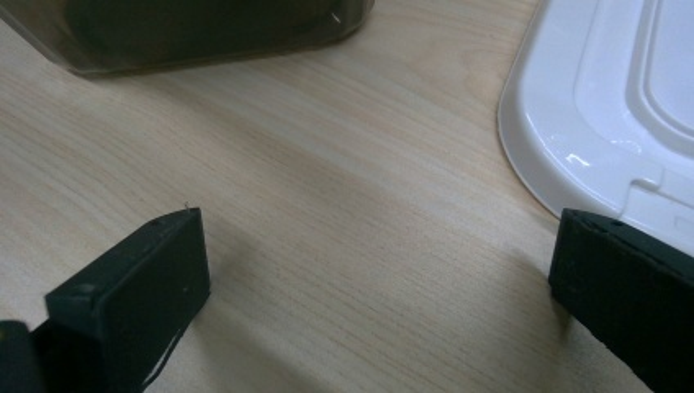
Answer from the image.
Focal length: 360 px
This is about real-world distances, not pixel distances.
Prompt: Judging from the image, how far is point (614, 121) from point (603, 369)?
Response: 7.4 cm

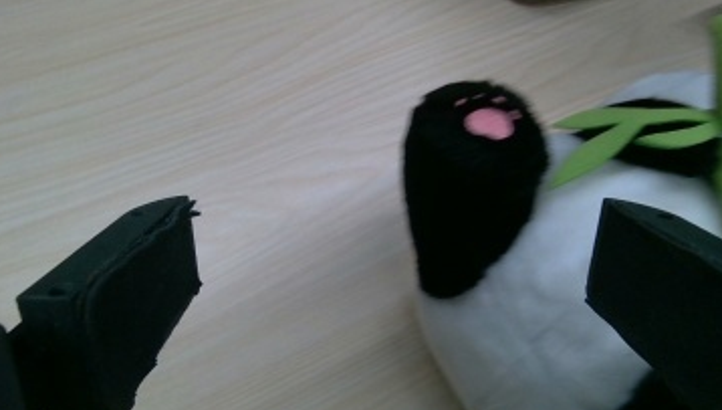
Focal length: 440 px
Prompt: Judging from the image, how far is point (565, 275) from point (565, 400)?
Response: 3.9 cm

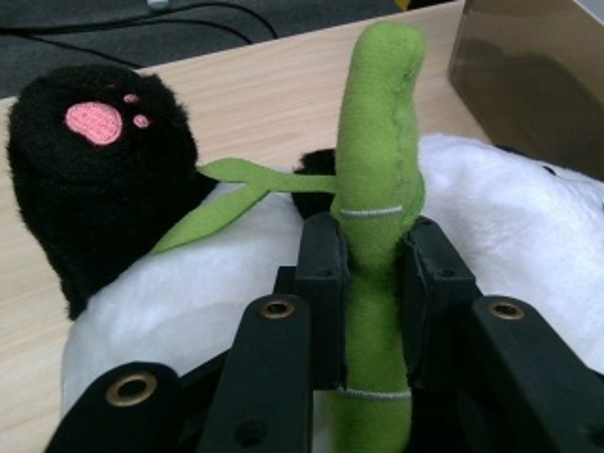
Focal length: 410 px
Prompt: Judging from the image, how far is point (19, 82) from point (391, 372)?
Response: 150.9 cm

